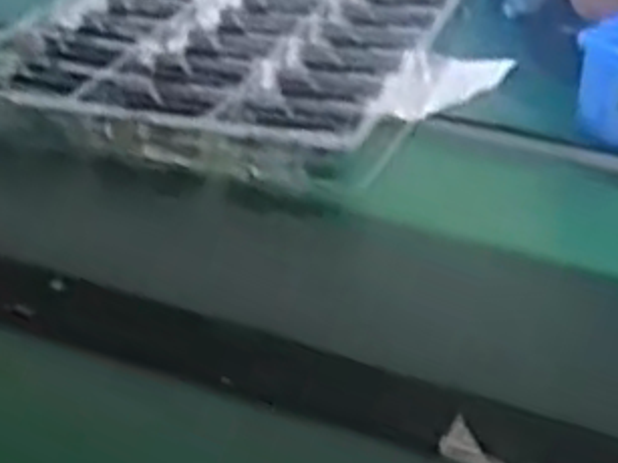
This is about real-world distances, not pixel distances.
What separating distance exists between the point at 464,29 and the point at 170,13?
0.817 ft

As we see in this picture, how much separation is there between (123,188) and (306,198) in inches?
5.58

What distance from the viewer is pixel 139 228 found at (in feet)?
2.756

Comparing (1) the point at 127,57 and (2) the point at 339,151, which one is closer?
(2) the point at 339,151

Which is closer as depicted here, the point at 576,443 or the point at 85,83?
the point at 576,443

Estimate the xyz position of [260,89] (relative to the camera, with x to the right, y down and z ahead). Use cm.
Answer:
(-3.2, -9.4, 83.1)

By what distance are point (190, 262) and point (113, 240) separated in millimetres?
60

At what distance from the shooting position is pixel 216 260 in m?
0.827

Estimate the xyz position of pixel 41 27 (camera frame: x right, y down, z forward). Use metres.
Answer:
(-0.198, -0.150, 0.922)

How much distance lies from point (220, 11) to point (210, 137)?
265mm

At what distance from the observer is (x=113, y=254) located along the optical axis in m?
0.865

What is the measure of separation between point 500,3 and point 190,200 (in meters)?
0.388

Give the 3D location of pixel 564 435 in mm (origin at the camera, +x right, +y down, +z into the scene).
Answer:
(135, 108, 657)

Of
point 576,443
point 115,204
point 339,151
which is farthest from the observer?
point 115,204

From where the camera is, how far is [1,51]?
857mm

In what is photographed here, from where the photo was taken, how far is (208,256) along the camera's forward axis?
2.711ft

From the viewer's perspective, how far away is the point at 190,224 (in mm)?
824

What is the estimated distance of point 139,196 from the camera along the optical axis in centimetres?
82.3

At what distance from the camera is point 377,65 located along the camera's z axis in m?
0.883

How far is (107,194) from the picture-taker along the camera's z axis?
82.9cm

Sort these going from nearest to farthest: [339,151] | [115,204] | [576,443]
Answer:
[576,443] < [339,151] < [115,204]

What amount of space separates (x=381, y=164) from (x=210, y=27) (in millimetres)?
253

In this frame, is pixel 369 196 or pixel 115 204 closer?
pixel 369 196
